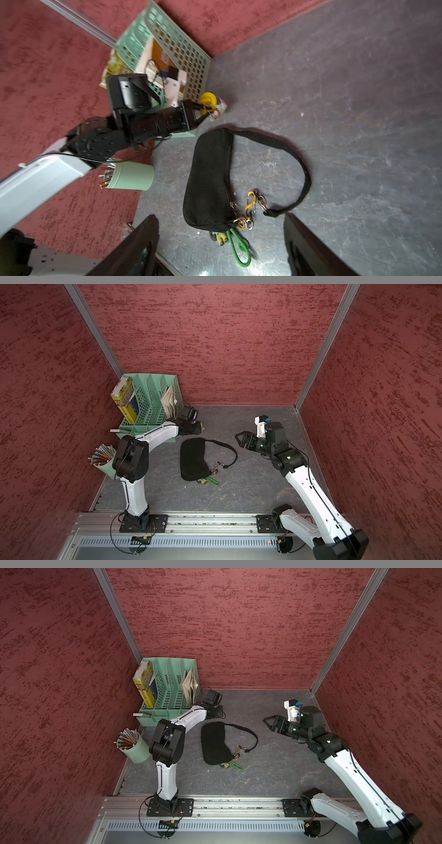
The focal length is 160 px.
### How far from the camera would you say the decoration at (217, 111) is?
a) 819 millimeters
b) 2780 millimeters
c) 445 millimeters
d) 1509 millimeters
c

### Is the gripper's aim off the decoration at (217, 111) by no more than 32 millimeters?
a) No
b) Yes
a

